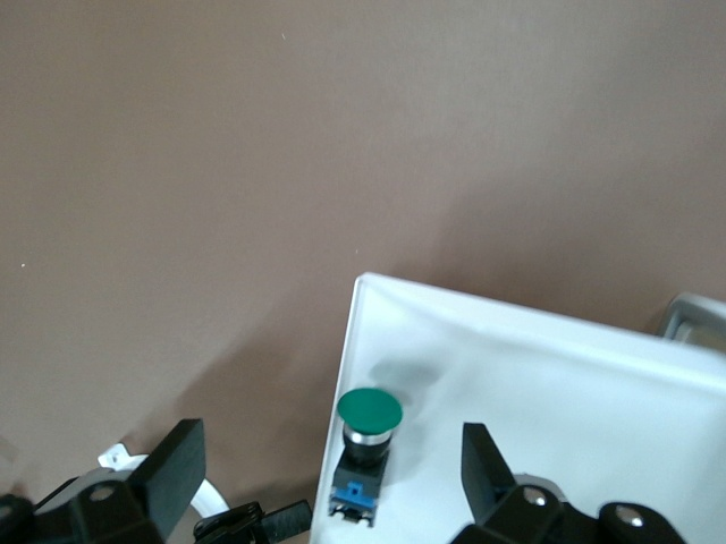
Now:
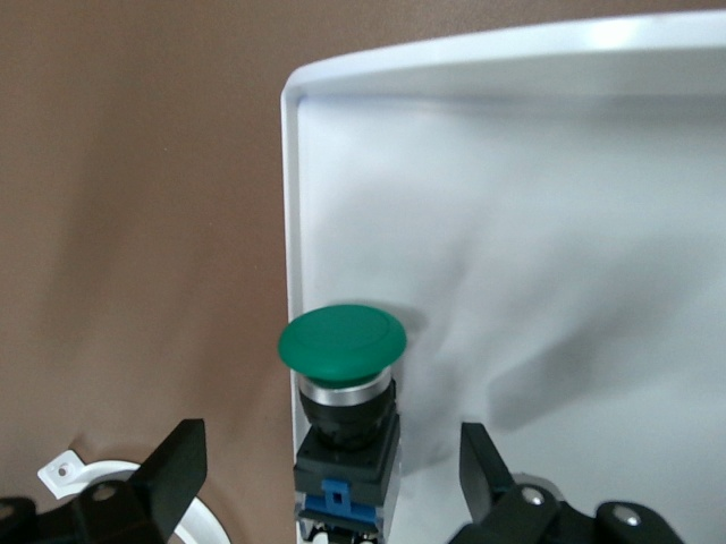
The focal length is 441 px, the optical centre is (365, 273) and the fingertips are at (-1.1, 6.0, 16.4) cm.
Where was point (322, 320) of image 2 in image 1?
[361, 397]
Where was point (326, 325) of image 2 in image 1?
[363, 401]
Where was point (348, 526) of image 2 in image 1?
[356, 508]
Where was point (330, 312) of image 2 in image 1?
[364, 393]
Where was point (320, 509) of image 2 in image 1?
[342, 497]
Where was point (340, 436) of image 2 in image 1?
[362, 459]
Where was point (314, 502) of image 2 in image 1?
[340, 493]
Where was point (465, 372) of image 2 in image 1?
[431, 433]
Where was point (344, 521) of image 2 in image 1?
[354, 505]
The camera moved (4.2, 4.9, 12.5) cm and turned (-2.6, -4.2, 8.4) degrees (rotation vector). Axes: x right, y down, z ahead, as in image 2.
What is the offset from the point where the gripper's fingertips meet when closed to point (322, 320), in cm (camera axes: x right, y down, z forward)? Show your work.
Match in image 1: (361, 397)
Lens distortion: small
With the camera's turn undone = (361, 397) rotated by (2.6, 4.2, -8.4) degrees = (410, 373)
Shift in x = 410 - 322 = 88 px
Pixels from centre = 410 - 365 = 45 px
Depth = (focal length × move right - pixels from centre × move ahead) / shift = (441 × 4.2 - 45 × 12.5) / 88 = (1852.2 - 562.5) / 88 = 1289.7 / 88 = 14.7 cm
Right of the camera = (x - centre x) × depth / focal length = (322 - 365) × 14.7 / 441 = -1.4 cm
Down from the camera = (y - centre y) × depth / focal length = (320 - 273) × 14.7 / 441 = 1.6 cm
From the fingertips = (right, down, depth) - fingertips = (-1.4, 1.6, 14.7) - (-1.1, 6.0, 16.4) = (-0.3, -4.4, -1.7) cm
If I closed now, would that point be between the fingertips? no
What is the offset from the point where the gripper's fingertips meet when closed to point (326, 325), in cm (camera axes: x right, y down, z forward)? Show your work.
Match in image 1: (363, 401)
Lens distortion: small
With the camera's turn undone = (363, 401) rotated by (2.6, 4.2, -8.4) degrees = (412, 377)
Shift in x = 412 - 326 = 86 px
Pixels from centre = 412 - 365 = 47 px
Depth = (focal length × move right - pixels from centre × move ahead) / shift = (441 × 4.2 - 47 × 12.5) / 86 = (1852.2 - 587.5) / 86 = 1264.7 / 86 = 14.7 cm
Right of the camera = (x - centre x) × depth / focal length = (326 - 365) × 14.7 / 441 = -1.3 cm
Down from the camera = (y - centre y) × depth / focal length = (325 - 273) × 14.7 / 441 = 1.7 cm
From the fingertips = (right, down, depth) - fingertips = (-1.3, 1.7, 14.7) - (-1.1, 6.0, 16.4) = (-0.2, -4.3, -1.7) cm
If I closed now, would that point be between the fingertips? no
